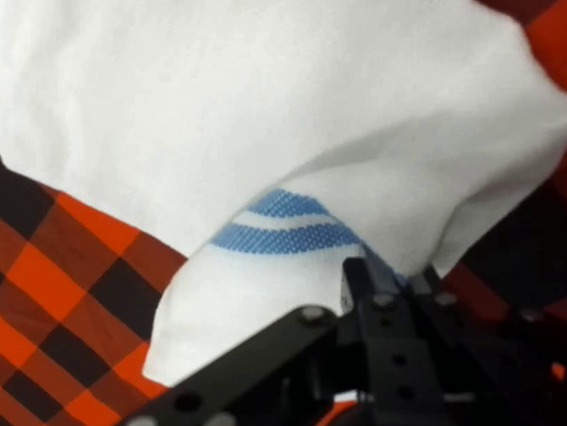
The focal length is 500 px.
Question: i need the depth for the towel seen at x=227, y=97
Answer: Approx. 0.169 m

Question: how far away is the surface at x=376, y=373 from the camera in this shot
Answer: Approx. 0.094 m

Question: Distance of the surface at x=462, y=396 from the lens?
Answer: Approx. 0.101 m

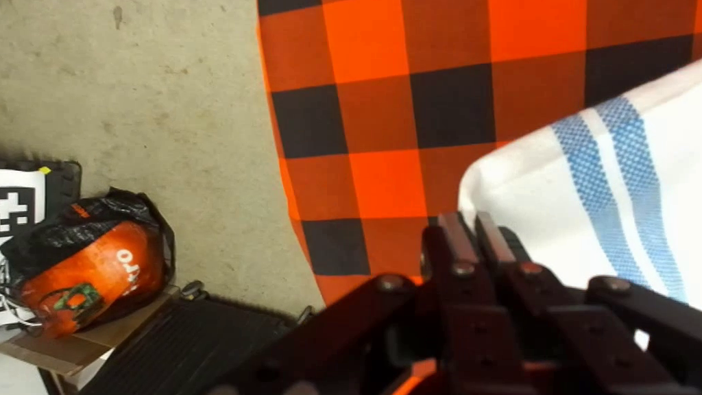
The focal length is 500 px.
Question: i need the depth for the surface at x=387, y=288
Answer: Approx. 0.118 m

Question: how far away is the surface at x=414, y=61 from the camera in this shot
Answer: Approx. 0.253 m

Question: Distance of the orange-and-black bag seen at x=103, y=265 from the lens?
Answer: Approx. 1.268 m

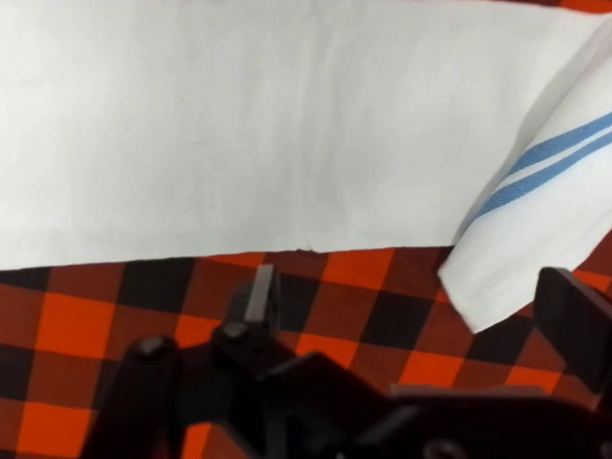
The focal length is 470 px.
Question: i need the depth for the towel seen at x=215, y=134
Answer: Approx. 0.267 m

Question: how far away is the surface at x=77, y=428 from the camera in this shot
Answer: Approx. 0.320 m

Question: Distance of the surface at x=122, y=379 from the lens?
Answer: Approx. 0.097 m

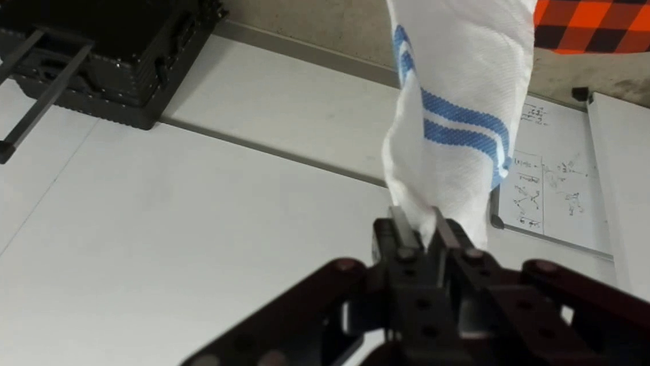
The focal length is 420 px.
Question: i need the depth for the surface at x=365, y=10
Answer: Approx. 1.589 m

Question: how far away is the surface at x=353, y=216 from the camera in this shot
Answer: Approx. 1.333 m

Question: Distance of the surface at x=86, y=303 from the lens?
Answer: Approx. 1.118 m

